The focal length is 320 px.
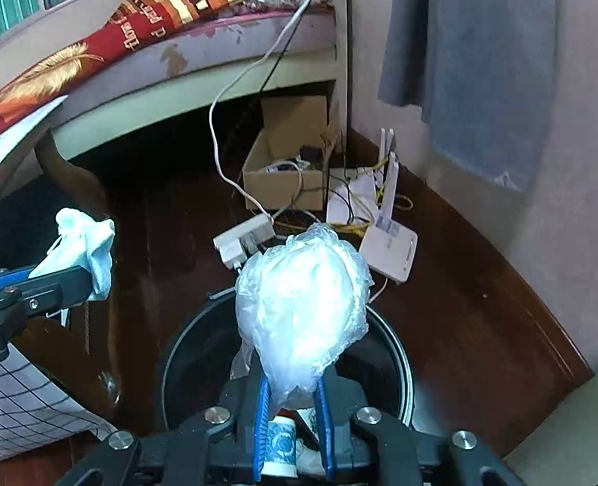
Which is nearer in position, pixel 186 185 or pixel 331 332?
pixel 331 332

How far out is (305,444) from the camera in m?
0.39

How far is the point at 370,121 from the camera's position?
860mm

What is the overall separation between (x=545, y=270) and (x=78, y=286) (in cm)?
65.2

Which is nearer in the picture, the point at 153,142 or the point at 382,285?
the point at 382,285

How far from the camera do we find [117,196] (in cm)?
96.1

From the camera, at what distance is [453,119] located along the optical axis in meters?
0.35

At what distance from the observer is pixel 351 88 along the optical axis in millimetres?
881

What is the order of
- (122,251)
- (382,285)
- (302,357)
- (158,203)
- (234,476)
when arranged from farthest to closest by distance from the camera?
(158,203) → (122,251) → (382,285) → (302,357) → (234,476)

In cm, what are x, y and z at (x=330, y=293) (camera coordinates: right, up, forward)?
(0.9, -1.5, 9.3)

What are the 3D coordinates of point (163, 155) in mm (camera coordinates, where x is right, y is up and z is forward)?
(-523, 352, 1124)

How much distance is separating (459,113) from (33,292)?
0.44 meters

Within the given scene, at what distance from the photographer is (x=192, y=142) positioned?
114.5 centimetres

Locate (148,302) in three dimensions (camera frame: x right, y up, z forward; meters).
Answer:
(-0.333, -0.126, 0.632)

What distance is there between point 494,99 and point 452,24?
10.9 centimetres

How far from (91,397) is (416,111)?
85.7 cm

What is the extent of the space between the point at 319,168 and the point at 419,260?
384mm

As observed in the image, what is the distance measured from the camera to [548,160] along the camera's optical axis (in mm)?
387

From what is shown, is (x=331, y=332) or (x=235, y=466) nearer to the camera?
(x=235, y=466)

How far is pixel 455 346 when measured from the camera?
20.08 inches

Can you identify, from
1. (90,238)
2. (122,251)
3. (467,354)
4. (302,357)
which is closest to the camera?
(302,357)

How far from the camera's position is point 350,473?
6.2 centimetres

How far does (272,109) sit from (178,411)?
0.84 m
